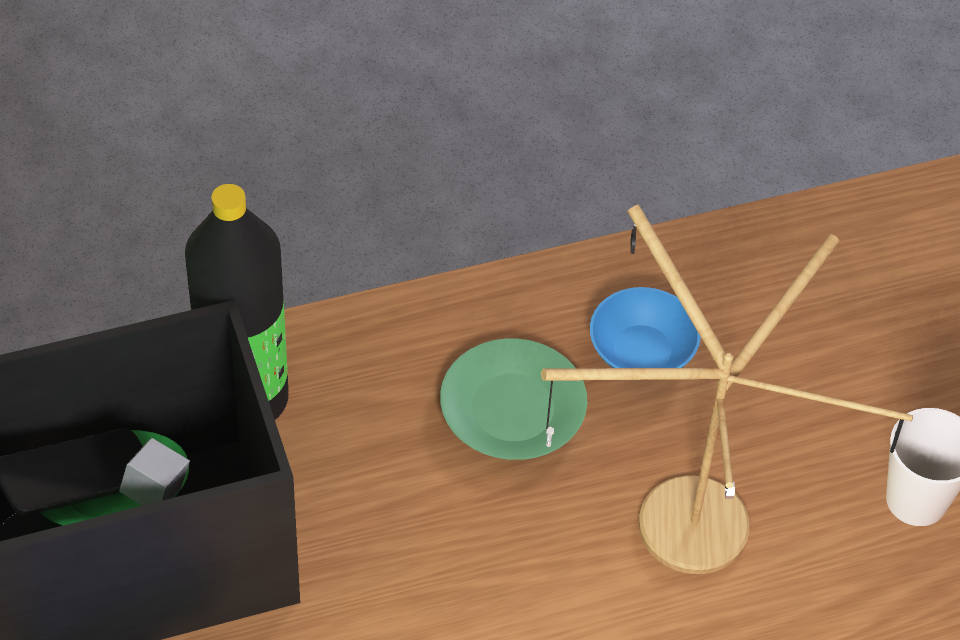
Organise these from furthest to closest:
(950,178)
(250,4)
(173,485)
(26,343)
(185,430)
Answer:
1. (250,4)
2. (26,343)
3. (950,178)
4. (185,430)
5. (173,485)

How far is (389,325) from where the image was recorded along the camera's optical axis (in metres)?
2.40

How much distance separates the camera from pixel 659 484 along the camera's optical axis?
228.2 centimetres

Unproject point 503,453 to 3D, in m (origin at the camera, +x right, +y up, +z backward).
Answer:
(0.023, -0.131, -2.290)

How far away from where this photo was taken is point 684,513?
226.0cm

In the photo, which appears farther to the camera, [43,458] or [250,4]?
[250,4]

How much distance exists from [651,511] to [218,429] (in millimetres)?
428

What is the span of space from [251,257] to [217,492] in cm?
23.3

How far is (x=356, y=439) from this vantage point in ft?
7.59

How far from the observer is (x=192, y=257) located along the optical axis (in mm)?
2137

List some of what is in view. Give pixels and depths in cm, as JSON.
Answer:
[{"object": "phone", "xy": [67, 471], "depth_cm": 210.5}, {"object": "cup", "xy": [927, 459], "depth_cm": 213.3}]

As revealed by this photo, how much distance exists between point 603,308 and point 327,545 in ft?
1.25

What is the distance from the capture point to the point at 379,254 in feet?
10.73

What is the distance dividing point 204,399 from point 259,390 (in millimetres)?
166

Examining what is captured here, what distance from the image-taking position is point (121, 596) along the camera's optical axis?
6.865 feet

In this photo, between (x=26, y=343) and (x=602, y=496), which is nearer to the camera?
(x=602, y=496)

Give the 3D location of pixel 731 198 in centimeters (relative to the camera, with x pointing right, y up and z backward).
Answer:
(36.0, 17.4, -335.2)

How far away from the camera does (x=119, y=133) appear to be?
133.28 inches
